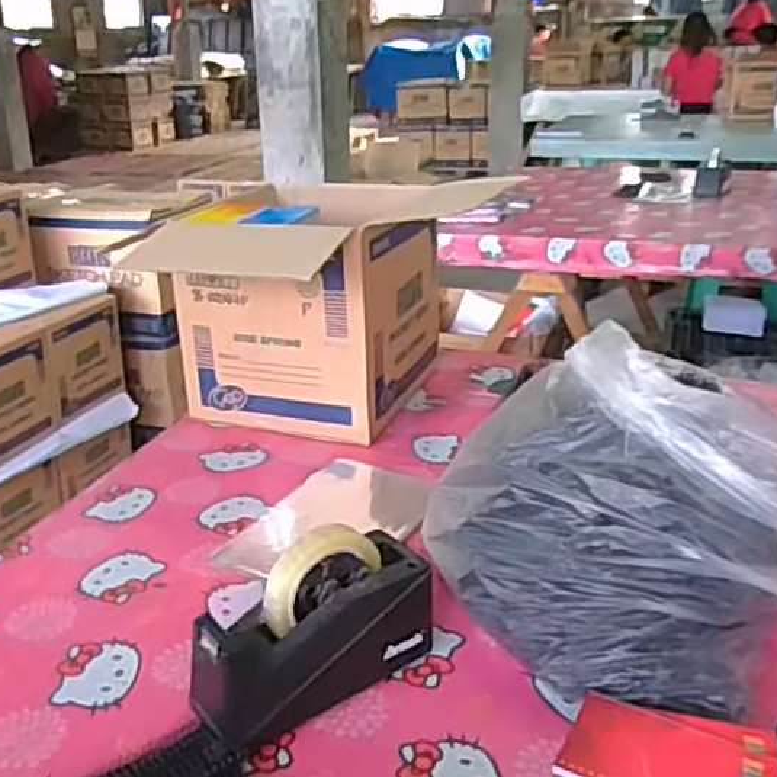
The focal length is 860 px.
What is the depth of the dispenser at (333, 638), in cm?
69.7
